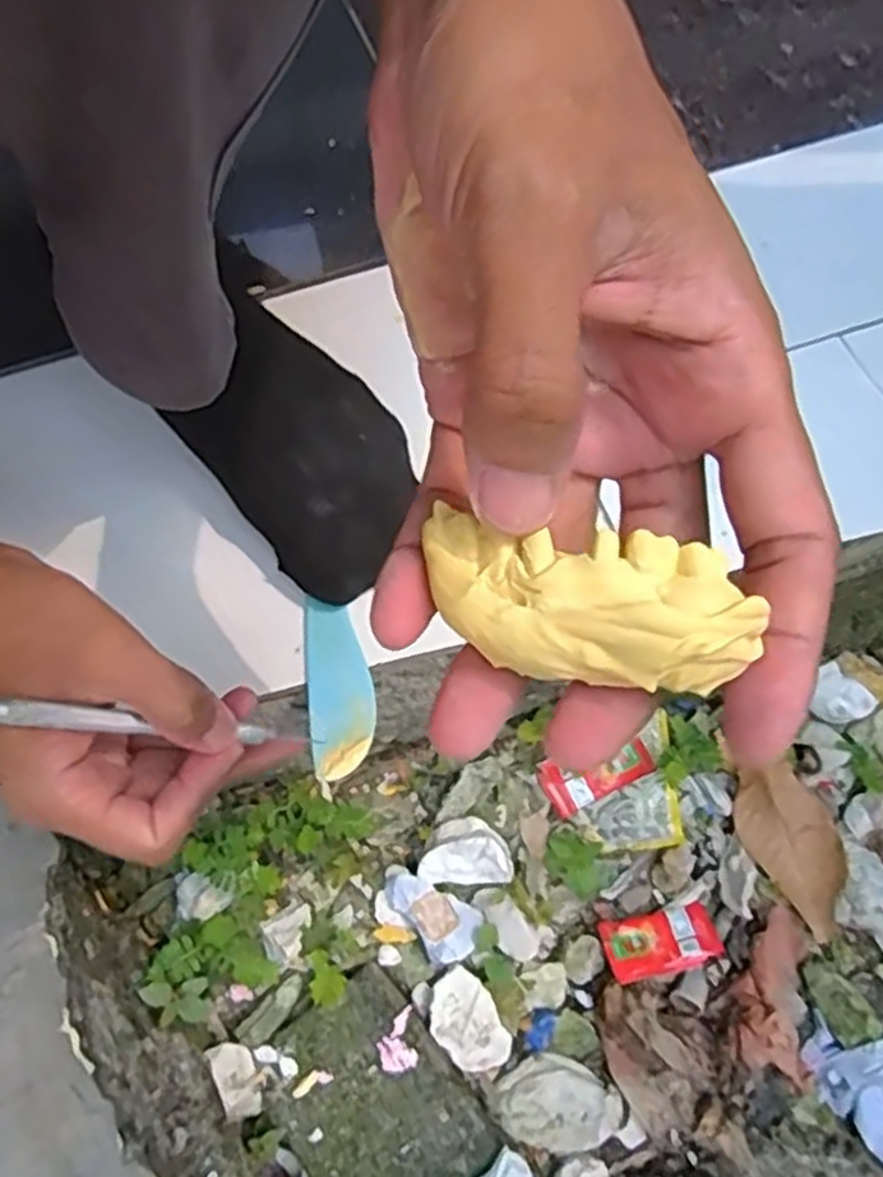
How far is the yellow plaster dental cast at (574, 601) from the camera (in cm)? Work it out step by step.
Endpoints: (425, 577), (769, 625)
Actual size: about 6.3 cm
Size in pixels = sqrt((769 - 425)^2 + (625 - 577)^2) = 347 px
Focal length: about 900 px
Depth = focal length * actual size / size in pixels = 900 * 6.3 / 347 = 16.3 cm
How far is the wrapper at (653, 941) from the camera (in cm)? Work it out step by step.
Endpoints: (604, 955), (716, 930)
Actual size: about 6.4 cm
Size in pixels = sqrt((716 - 604)^2 + (955 - 930)^2) = 115 px
Depth = focal length * actual size / size in pixels = 900 * 6.4 / 115 = 50.1 cm
